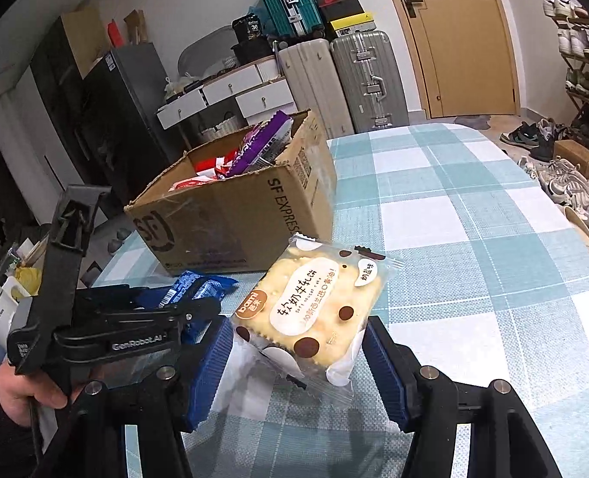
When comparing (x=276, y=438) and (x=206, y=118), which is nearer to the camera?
(x=276, y=438)

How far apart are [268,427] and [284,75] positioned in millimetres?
1870

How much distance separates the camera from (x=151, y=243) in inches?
10.88

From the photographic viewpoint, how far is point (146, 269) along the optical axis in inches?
14.31

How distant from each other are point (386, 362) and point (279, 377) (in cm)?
11.3

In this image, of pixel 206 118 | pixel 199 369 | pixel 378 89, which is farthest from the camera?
pixel 206 118

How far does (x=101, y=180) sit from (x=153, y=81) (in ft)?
4.174

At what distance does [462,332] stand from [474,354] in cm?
2.0

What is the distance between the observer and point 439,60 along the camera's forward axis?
5.244ft

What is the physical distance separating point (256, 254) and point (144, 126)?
2391 mm

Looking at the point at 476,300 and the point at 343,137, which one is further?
the point at 343,137

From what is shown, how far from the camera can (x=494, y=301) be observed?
0.498ft

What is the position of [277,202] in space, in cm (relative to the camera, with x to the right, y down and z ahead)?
(-1.3, -2.8, 20.1)

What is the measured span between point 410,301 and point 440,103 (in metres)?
2.415

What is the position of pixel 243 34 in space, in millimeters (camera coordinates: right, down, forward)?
(-361, -1458, 1425)

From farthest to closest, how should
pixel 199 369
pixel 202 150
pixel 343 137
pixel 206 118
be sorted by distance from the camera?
pixel 206 118
pixel 343 137
pixel 202 150
pixel 199 369

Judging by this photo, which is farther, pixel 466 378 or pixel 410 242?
pixel 410 242

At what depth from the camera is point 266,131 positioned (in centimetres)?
20.0

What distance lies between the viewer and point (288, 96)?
5.343 ft

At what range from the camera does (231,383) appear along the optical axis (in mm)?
174

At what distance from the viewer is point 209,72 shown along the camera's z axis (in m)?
1.992

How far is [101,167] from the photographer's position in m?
2.286

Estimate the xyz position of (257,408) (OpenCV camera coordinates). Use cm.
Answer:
(-2.6, 11.6, 15.2)
